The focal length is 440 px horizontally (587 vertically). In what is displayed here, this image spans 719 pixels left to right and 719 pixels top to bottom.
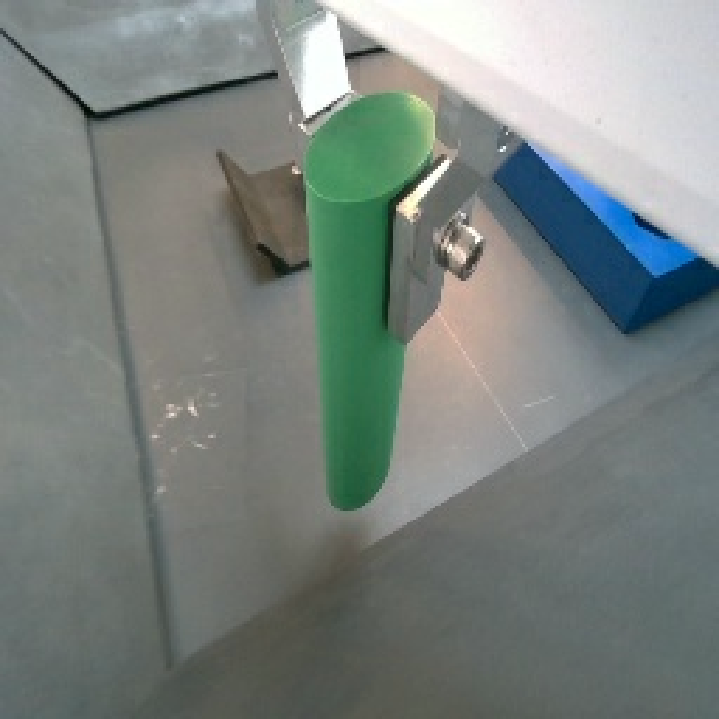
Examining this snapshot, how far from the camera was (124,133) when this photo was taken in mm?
513

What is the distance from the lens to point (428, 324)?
1.220ft

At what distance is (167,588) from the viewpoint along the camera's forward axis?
0.264 meters

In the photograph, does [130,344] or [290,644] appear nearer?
[290,644]

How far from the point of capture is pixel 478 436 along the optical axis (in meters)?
0.319

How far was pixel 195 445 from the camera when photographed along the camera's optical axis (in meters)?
0.312

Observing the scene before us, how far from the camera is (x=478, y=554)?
0.723ft

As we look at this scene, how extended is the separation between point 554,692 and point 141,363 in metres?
0.320

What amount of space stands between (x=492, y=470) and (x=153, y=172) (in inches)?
16.34

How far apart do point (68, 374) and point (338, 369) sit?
0.751ft

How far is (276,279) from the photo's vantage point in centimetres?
39.6

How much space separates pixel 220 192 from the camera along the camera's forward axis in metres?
0.459

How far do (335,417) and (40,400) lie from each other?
206 mm

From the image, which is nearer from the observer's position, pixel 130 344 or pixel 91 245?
pixel 130 344

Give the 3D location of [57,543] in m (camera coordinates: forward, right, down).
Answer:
(0.228, -0.155, 0.073)

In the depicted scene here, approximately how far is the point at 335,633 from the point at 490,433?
167 millimetres

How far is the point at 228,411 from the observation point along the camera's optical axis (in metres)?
0.326

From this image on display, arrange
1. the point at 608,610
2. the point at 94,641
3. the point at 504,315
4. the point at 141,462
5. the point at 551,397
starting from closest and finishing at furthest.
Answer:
the point at 608,610
the point at 94,641
the point at 141,462
the point at 551,397
the point at 504,315

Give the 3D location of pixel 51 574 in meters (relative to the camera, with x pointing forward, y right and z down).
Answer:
(0.218, -0.151, 0.081)

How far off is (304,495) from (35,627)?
150 millimetres

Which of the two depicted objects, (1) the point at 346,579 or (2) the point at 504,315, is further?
(2) the point at 504,315

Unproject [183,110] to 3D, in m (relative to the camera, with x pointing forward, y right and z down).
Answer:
(0.541, -0.208, -0.232)

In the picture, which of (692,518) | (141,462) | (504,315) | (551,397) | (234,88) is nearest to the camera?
(692,518)
